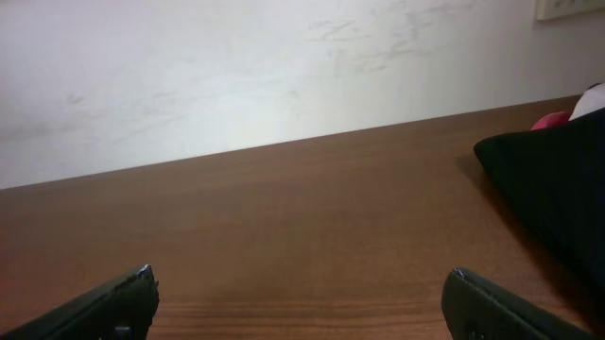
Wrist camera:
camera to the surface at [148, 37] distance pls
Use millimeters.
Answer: 570
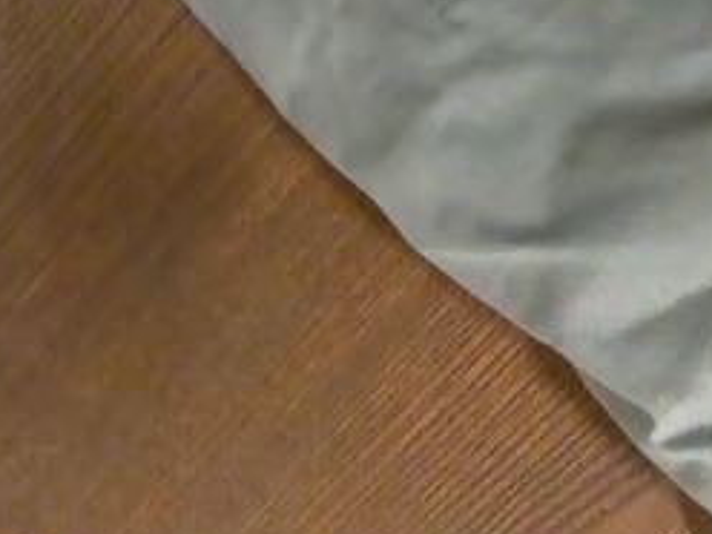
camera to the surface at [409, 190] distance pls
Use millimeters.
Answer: 229
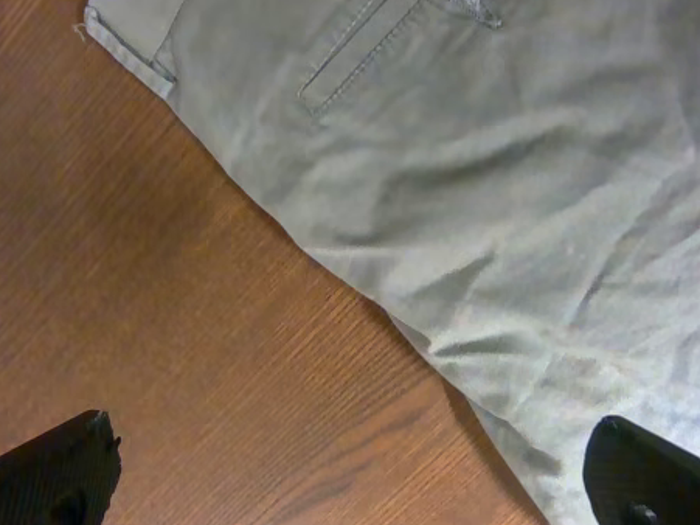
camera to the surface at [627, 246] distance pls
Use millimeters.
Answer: 205
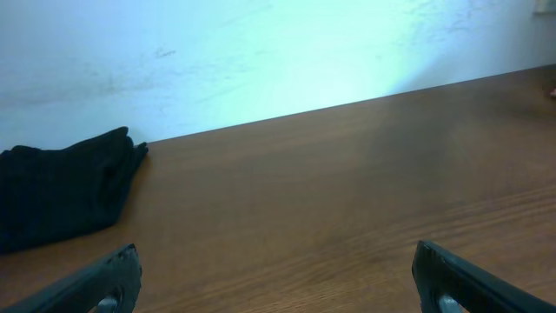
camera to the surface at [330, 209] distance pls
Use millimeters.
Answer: 370
